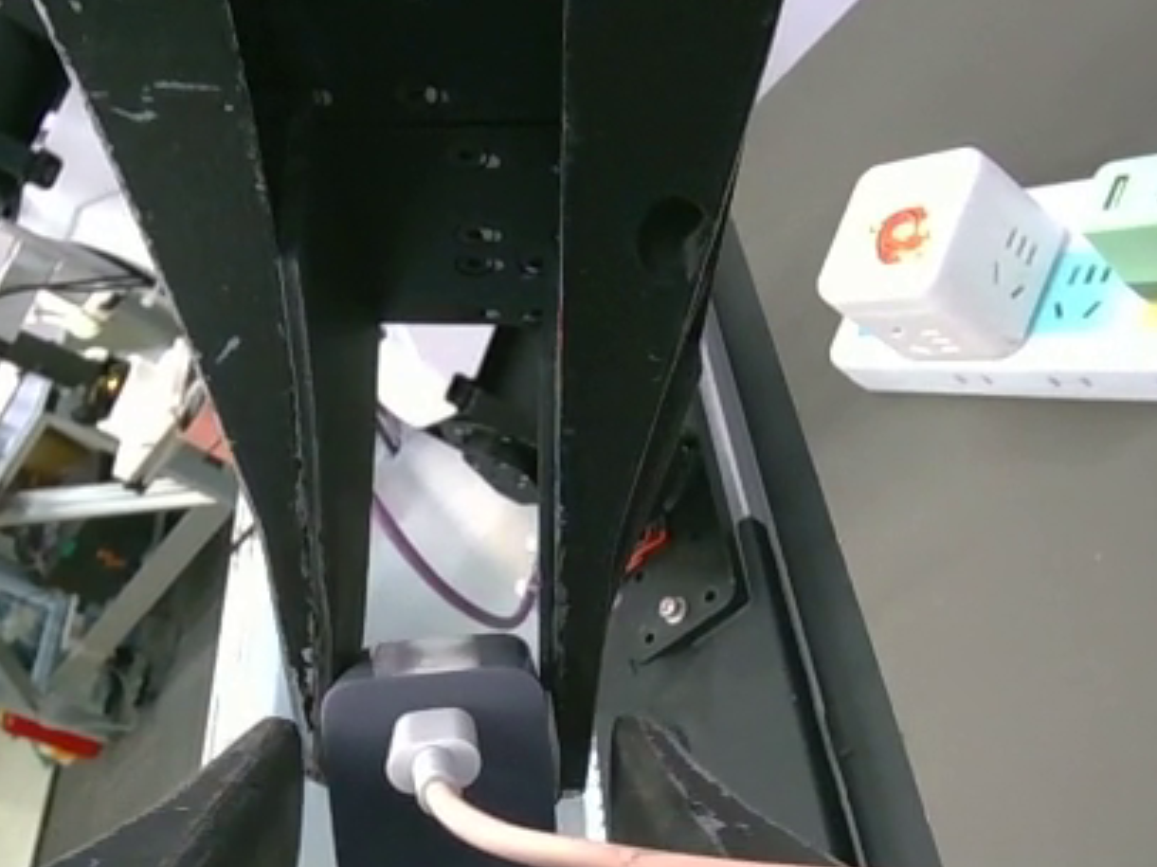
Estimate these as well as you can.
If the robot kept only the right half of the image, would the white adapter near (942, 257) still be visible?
yes
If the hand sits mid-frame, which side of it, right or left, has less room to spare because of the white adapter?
right
